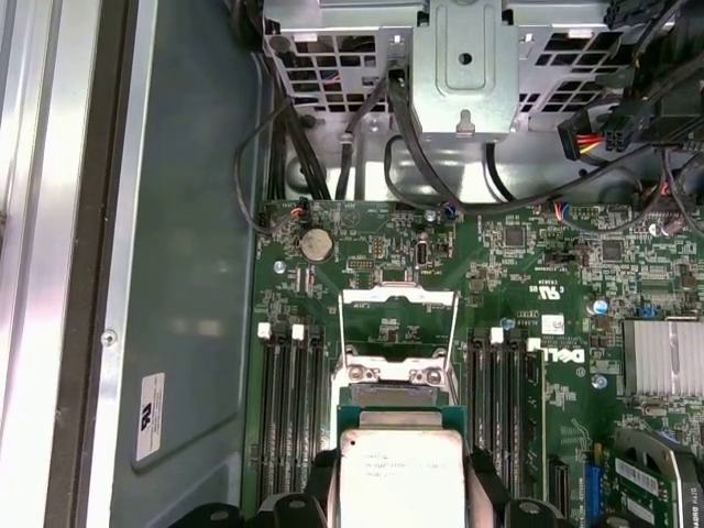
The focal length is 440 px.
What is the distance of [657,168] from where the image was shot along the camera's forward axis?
263mm

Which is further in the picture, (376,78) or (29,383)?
(29,383)

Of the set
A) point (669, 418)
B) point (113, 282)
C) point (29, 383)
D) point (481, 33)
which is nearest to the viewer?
point (113, 282)

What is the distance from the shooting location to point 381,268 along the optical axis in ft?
0.893

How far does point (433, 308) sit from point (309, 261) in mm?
82

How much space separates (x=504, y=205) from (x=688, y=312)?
0.128 m

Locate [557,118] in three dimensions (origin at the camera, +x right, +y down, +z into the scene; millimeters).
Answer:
(128, -95, 269)

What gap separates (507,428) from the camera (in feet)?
0.844

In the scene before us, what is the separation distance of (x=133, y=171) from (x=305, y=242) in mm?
143

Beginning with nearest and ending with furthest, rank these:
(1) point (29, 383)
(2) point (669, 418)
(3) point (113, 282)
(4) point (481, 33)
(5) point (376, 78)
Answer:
(3) point (113, 282) → (4) point (481, 33) → (5) point (376, 78) → (2) point (669, 418) → (1) point (29, 383)

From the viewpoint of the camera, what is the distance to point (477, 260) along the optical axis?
27.0cm

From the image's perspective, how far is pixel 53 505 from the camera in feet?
0.396

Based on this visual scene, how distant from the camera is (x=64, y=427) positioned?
12.3 centimetres

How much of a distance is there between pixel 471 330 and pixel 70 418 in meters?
0.209

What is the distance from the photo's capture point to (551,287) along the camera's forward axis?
266 millimetres

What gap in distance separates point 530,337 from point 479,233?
0.070m

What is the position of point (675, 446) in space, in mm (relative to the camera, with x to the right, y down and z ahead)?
(146, 79, 193)

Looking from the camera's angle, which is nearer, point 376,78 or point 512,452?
point 376,78

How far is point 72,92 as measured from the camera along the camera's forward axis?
1.043 feet

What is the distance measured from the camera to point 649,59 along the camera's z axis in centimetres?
19.8

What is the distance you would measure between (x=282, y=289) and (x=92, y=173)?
6.04 inches

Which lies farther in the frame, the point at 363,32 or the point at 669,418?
the point at 669,418

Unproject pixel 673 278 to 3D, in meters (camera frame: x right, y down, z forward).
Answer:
(0.197, 0.005, 0.262)
